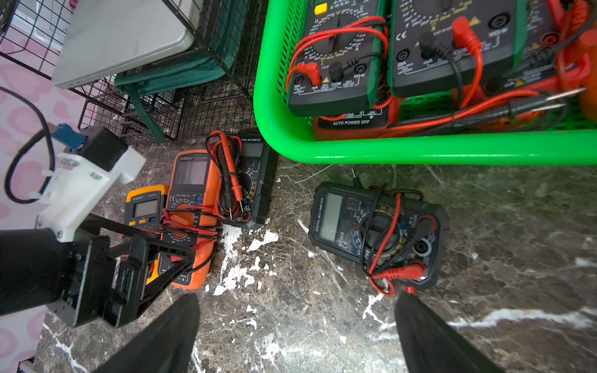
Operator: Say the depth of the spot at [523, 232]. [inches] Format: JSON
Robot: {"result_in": 7.0}
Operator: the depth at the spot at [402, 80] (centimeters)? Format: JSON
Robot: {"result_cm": 16.4}
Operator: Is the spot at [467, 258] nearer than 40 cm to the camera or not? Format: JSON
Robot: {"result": true}
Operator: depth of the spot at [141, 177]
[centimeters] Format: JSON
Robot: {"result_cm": 40.7}
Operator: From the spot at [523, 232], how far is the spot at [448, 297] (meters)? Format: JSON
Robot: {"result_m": 0.080}
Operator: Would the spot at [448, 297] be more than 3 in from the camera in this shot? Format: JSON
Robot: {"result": true}
